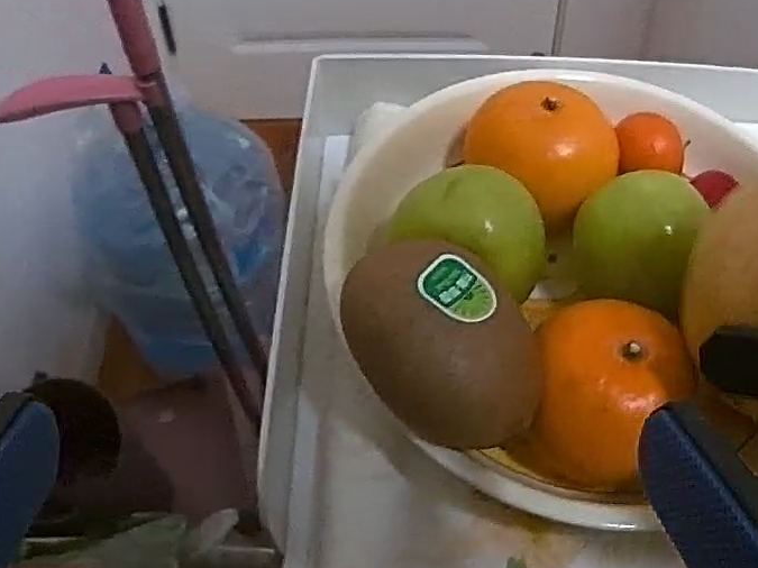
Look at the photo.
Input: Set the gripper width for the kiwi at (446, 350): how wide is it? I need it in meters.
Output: 0.04 m
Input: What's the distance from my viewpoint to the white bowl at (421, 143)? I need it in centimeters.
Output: 27 cm
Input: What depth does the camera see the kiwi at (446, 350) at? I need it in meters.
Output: 0.17 m
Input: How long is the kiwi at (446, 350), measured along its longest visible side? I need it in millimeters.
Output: 62 mm
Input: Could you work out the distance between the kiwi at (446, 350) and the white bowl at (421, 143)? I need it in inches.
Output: 5 in
